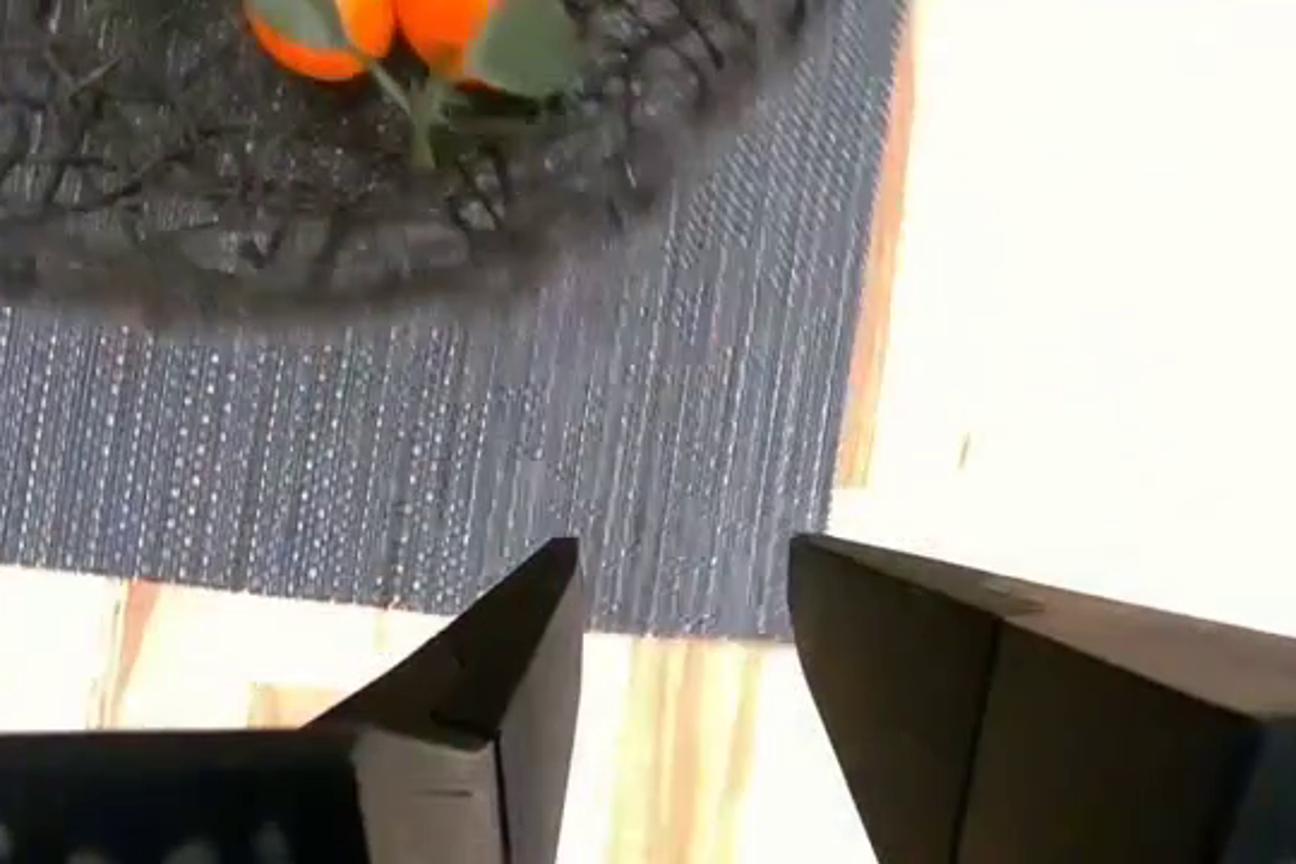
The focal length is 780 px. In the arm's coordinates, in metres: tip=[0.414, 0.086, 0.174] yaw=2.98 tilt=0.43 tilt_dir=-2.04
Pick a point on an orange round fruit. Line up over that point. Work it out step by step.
Orange round fruit: at (318, 56)
Where the gripper would land: (579, 504)
Error right in the picture ~ -0.092 m
Error up in the picture ~ 0.152 m
Picture right, in the arm's axes = (cos(yaw), sin(yaw)) = (cos(2.98), sin(2.98)) = (-0.987, 0.161)
Picture up, in the arm's axes = (-sin(yaw), cos(yaw)) = (-0.161, -0.987)
Move = error right * picture right + error up * picture up = -0.092 * (-0.987, 0.161) + 0.152 * (-0.161, -0.987) = (0.066, -0.165) m
Target = tip + move = (0.414, 0.086) + (0.066, -0.165) = (0.480, -0.079) m
Distance to move = sqrt(0.066**2 + (-0.165)**2) = 0.178 m
Already lined up (within 0.02 m)? 0.178 >= 0.02, so no
